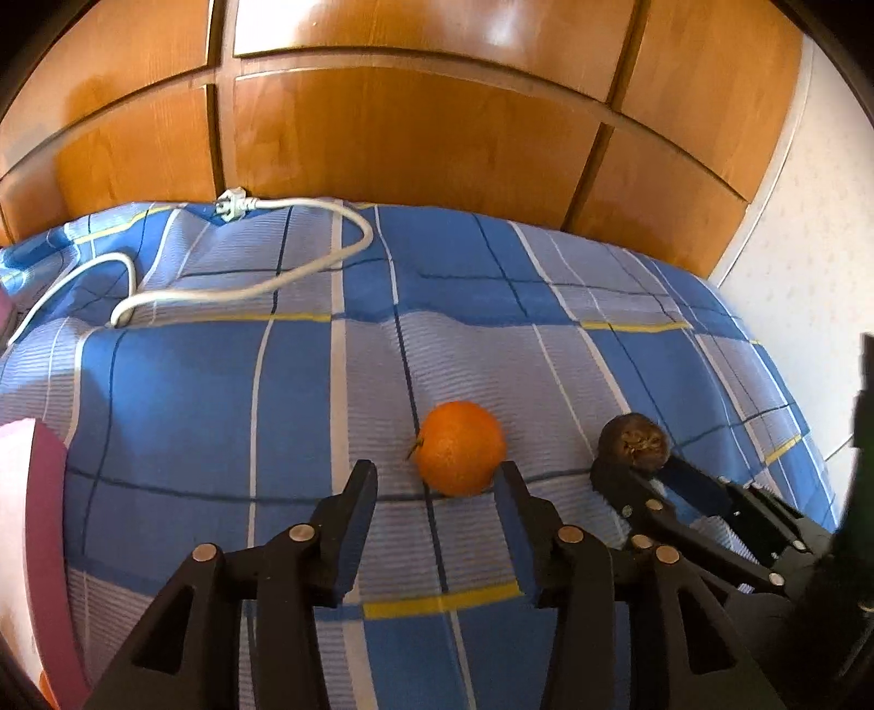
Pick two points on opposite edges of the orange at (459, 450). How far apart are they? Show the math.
True size ~ 4.0 cm
Edges: (439, 495), (480, 406)
Apparent size = sqrt((480 - 439)**2 + (495 - 406)**2) = 98 px
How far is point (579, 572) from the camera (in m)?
0.061
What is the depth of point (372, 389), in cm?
16.4
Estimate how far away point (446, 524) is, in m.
0.132
